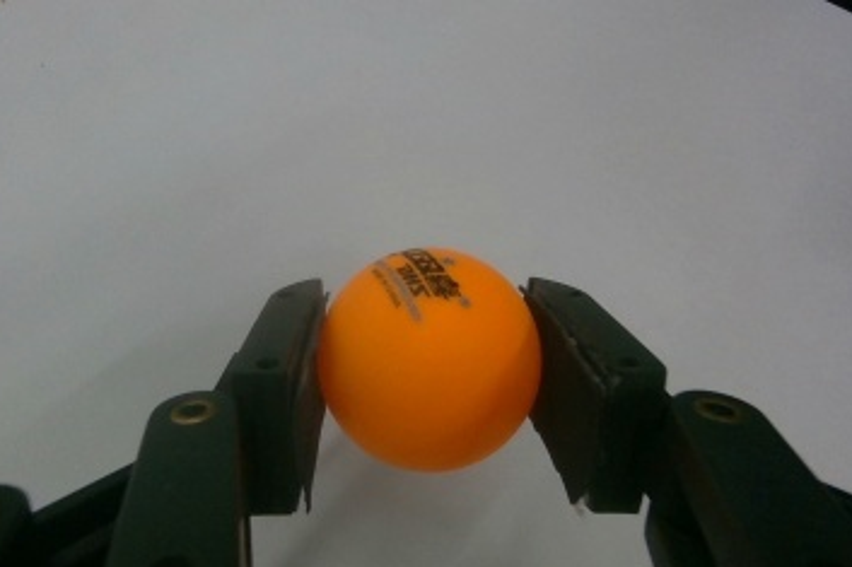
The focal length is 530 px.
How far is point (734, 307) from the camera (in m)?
0.18
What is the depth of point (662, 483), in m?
0.07
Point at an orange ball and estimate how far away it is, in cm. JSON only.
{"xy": [428, 348], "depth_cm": 6.8}
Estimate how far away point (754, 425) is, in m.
0.06
